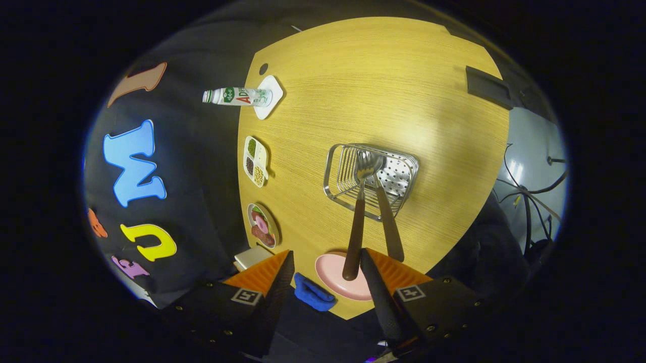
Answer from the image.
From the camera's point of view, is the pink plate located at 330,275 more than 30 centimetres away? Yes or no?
yes
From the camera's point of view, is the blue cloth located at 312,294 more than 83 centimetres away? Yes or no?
no
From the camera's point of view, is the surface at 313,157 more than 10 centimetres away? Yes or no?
yes
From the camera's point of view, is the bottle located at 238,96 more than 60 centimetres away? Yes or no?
no
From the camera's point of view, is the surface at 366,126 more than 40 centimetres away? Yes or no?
no
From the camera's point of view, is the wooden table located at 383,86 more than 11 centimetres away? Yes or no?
yes
